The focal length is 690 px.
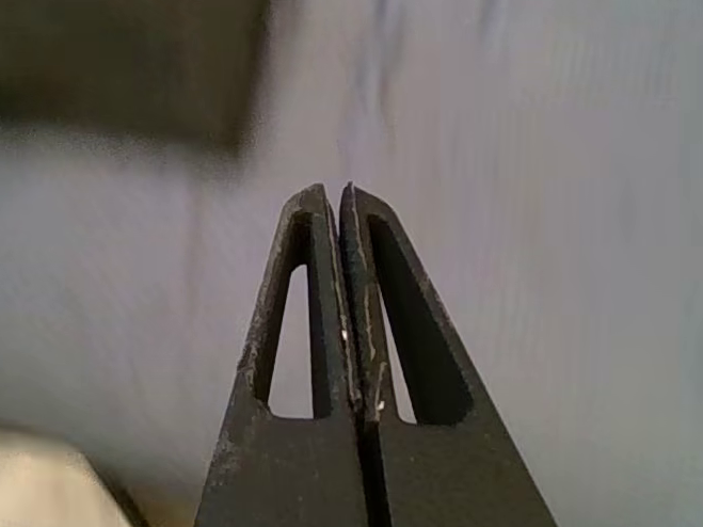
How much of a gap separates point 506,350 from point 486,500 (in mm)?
279

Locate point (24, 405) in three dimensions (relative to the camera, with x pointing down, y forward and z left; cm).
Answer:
(8.3, 38.3, 19.0)

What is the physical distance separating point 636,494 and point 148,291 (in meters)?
0.257

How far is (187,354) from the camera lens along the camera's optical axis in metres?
0.358

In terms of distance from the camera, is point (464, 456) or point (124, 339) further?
point (124, 339)

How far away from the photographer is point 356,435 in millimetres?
85

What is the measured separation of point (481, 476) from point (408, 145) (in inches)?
12.50

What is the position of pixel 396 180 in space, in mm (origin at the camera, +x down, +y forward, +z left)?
(-45, 375, -23)

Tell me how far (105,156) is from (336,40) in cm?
15.3

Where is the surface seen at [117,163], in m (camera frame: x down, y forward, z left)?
(-0.057, 0.381, 0.135)

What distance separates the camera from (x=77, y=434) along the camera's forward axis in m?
0.383

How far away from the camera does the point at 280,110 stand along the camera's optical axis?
1.275 feet

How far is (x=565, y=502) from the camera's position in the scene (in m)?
0.339

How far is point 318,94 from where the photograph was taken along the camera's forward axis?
39.2 centimetres

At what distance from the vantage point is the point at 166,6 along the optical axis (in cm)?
39.7

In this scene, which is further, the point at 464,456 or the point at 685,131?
the point at 685,131

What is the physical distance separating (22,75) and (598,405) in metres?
0.347

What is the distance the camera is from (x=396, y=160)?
0.380 meters

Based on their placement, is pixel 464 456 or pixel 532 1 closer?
pixel 464 456

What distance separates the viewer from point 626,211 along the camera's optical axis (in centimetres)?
37.0

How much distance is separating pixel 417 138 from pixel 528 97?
67 millimetres
